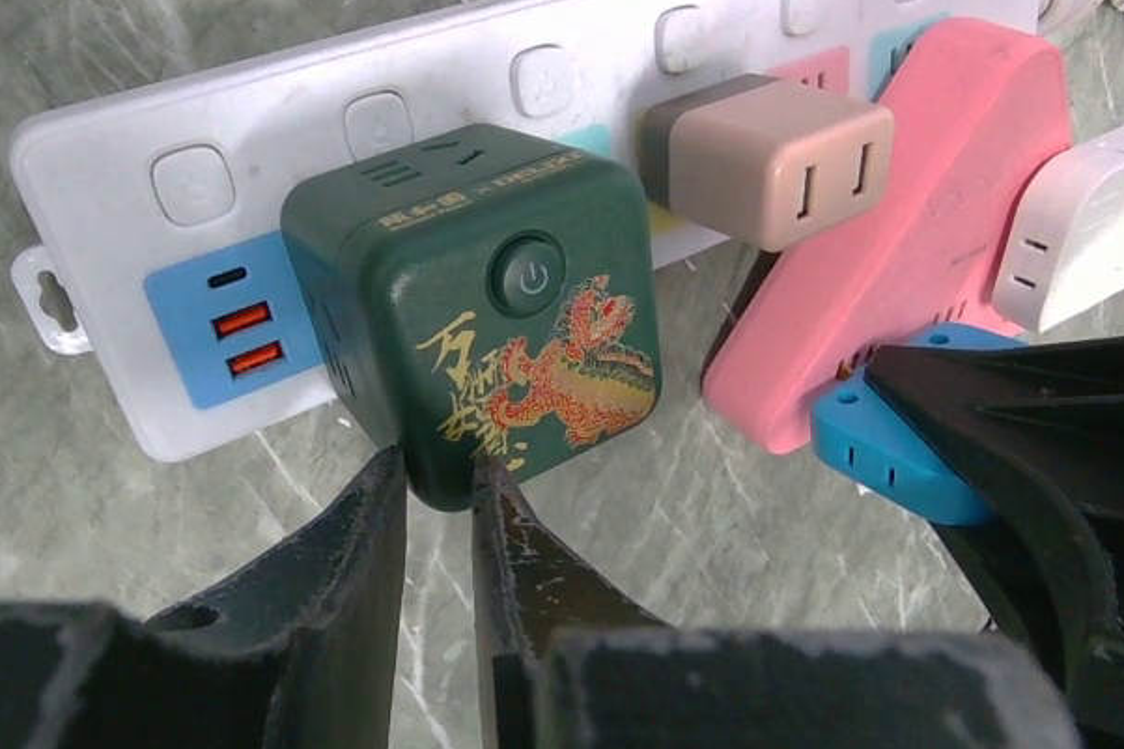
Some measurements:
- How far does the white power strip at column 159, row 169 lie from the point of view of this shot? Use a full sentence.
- The range from the camera to the white power strip at column 159, row 169 is 16.2 centimeters.
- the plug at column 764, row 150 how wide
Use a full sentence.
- The breadth of the plug at column 764, row 150 is about 5.8 centimeters.
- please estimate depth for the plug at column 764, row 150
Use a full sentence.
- The depth of the plug at column 764, row 150 is 17.3 centimeters.
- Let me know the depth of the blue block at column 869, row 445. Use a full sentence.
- From the look of it, the blue block at column 869, row 445 is 21.3 centimeters from the camera.
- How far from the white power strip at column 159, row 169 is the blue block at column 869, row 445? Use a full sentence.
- The 3D distance between the blue block at column 869, row 445 and the white power strip at column 159, row 169 comes to 18.6 centimeters.
